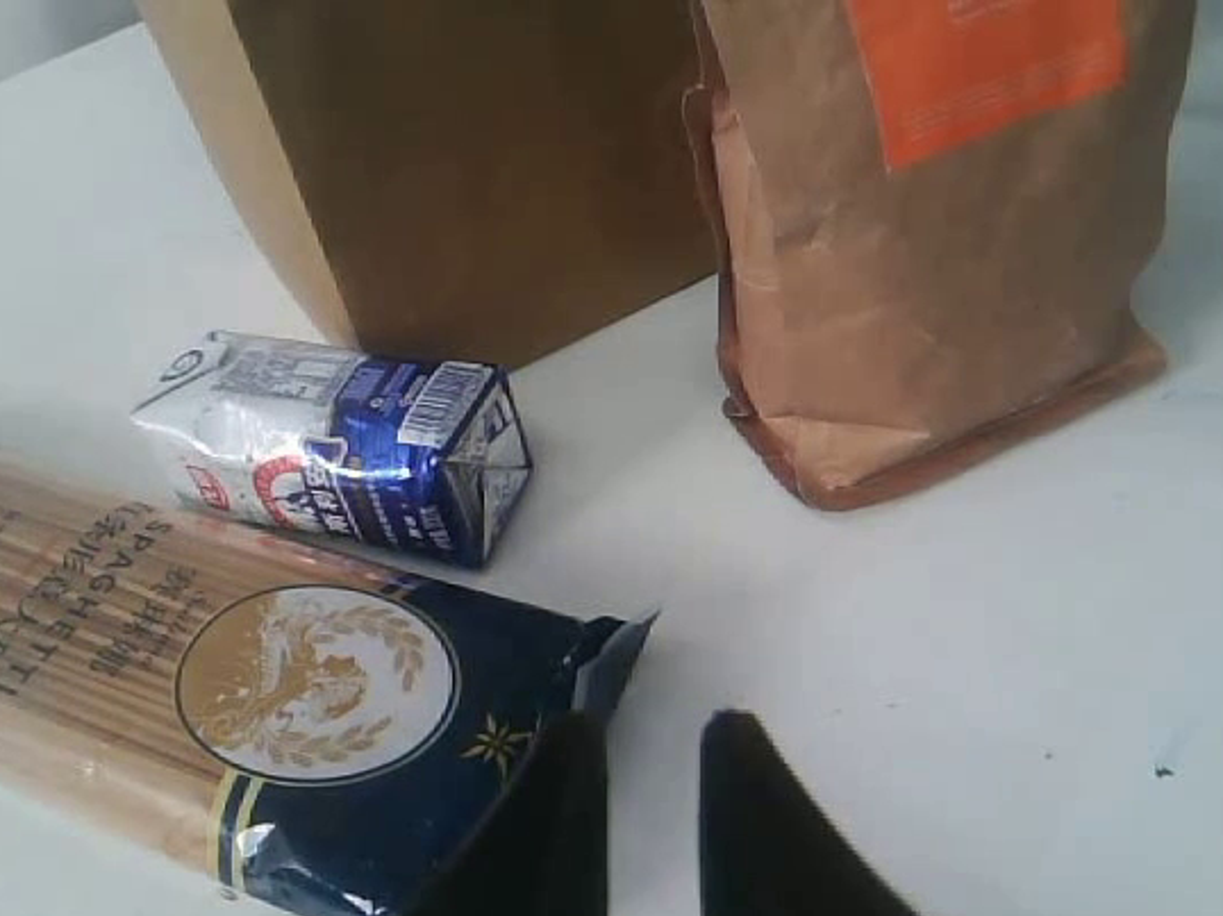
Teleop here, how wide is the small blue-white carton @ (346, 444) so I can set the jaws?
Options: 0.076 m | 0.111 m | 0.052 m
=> 0.052 m
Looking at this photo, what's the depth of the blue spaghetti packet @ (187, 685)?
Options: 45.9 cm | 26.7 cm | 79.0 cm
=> 26.7 cm
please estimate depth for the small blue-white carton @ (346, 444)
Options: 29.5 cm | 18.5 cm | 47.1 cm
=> 29.5 cm
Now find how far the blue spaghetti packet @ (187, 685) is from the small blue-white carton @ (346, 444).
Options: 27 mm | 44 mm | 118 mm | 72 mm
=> 72 mm
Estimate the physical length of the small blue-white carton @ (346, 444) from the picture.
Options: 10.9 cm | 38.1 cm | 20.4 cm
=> 10.9 cm
